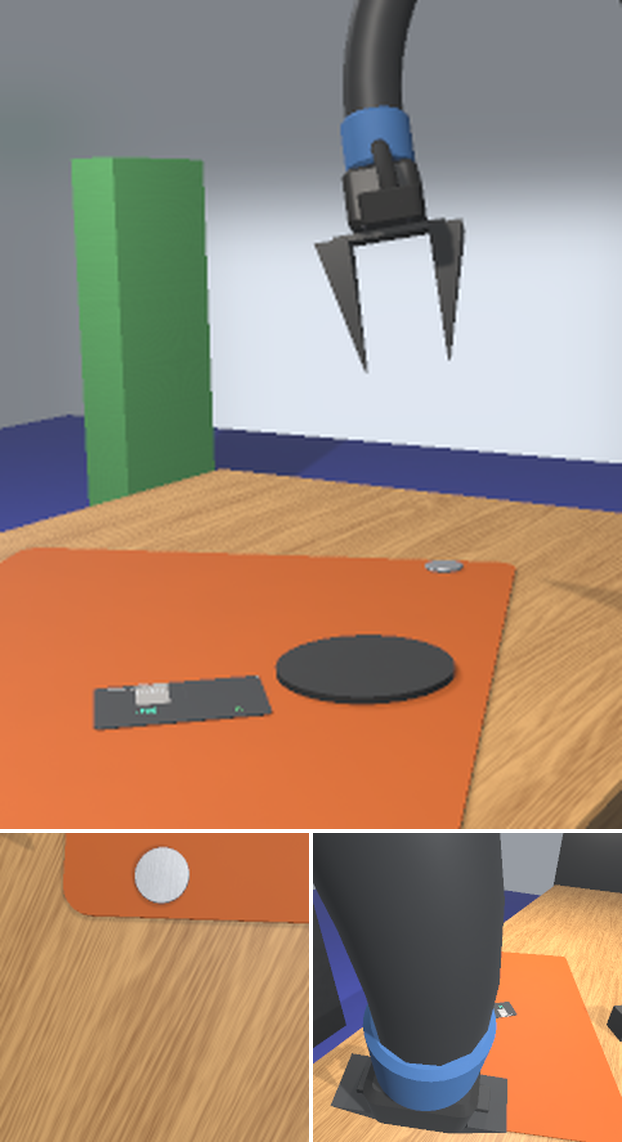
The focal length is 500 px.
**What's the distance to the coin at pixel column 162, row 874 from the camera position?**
It's roughly 24cm from the lens.

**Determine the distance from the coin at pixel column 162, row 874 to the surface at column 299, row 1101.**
Around 12cm, point to point.

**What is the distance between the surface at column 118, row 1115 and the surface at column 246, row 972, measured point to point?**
Roughly 9cm.

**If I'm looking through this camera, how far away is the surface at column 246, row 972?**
That's 23cm.

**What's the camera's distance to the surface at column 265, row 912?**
The depth is 23cm.

